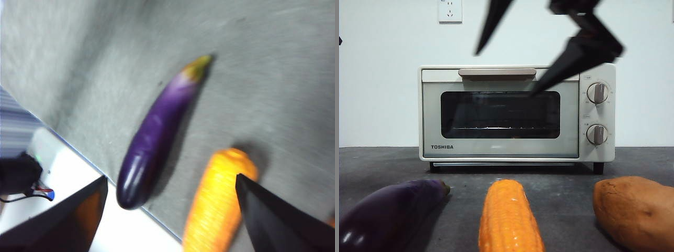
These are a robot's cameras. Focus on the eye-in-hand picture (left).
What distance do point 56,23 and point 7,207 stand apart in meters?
0.371

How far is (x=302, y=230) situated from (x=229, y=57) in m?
0.220

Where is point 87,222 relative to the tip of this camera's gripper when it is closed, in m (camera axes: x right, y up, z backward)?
(-0.036, -0.011, 0.024)

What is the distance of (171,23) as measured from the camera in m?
0.304

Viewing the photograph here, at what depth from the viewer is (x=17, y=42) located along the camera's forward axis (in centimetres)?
49.1

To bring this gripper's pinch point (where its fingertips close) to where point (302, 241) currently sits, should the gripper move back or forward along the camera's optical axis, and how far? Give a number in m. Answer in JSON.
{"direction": "back", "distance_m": 0.054}

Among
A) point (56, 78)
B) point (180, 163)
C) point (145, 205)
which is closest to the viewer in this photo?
point (180, 163)

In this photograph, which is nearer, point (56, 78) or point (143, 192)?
point (143, 192)

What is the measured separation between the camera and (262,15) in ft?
0.814

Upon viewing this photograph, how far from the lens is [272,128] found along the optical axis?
0.236 m

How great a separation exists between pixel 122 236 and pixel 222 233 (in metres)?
0.159

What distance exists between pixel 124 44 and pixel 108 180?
19.8cm

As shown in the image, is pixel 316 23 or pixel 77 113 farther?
pixel 77 113

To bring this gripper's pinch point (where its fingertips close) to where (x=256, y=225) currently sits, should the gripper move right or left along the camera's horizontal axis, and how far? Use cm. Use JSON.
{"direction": "right", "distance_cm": 3.4}

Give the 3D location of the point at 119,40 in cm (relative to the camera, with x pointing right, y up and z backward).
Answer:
(-7.7, 12.4, -34.8)

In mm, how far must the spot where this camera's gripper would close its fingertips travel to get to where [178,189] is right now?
169

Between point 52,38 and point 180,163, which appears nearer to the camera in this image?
point 180,163

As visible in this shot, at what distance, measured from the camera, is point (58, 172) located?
0.398 meters

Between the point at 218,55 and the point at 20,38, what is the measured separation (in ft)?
1.413

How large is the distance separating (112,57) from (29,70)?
217 mm

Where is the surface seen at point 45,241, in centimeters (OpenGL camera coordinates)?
(-3.8, -3.5, -7.2)

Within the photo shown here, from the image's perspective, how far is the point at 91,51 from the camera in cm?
37.7

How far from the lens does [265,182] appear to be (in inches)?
9.28

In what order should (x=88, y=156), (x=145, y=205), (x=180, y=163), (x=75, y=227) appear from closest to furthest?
(x=75, y=227) → (x=180, y=163) → (x=145, y=205) → (x=88, y=156)

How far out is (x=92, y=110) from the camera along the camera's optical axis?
366mm

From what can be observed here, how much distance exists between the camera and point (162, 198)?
29.5 cm

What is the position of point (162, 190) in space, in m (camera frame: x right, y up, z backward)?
(-0.011, -0.082, -0.296)
